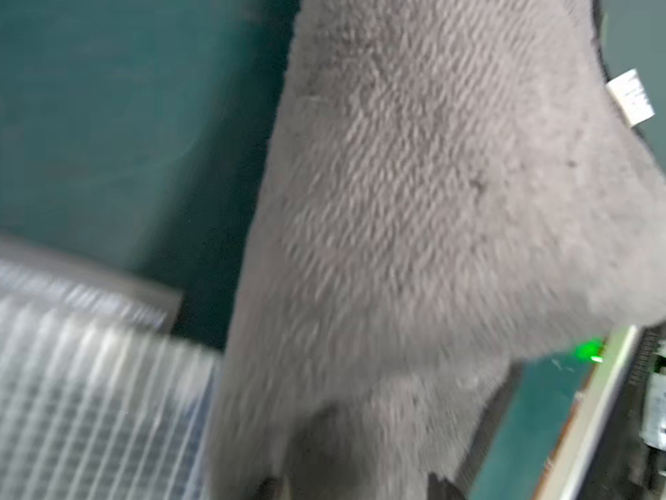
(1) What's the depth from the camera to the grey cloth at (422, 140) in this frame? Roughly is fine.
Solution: around 9 centimeters
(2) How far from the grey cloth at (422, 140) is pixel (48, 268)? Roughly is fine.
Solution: around 7 centimeters
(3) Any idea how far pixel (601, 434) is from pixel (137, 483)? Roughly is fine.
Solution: around 20 centimeters
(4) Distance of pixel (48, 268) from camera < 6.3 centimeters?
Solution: no
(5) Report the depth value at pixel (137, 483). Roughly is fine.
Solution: around 9 centimeters
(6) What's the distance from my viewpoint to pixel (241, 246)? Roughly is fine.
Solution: around 10 centimeters
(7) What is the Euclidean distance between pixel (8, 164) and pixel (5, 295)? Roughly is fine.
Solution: around 2 centimeters
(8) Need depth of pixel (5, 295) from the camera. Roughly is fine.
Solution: around 8 centimeters
